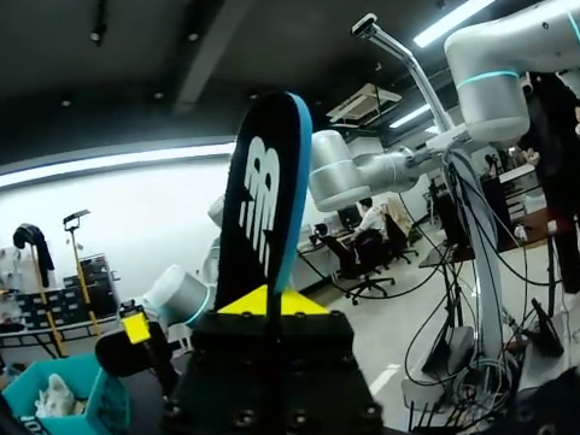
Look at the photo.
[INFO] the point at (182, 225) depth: 130 in
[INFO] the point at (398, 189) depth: 31 in
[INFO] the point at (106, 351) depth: 10 in
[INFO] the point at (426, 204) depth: 226 in
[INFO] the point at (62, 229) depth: 89 in
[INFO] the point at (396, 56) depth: 28 in
